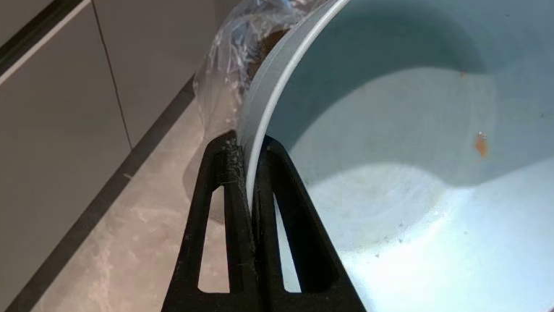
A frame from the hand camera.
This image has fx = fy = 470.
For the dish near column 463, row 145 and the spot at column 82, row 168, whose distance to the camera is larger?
the spot at column 82, row 168

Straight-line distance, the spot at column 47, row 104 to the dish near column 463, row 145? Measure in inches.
18.6 in

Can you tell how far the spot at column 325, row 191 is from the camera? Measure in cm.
21.5 cm

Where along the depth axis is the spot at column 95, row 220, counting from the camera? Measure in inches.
31.9 in

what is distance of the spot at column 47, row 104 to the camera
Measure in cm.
52.8 cm

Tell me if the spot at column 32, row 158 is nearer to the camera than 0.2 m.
no

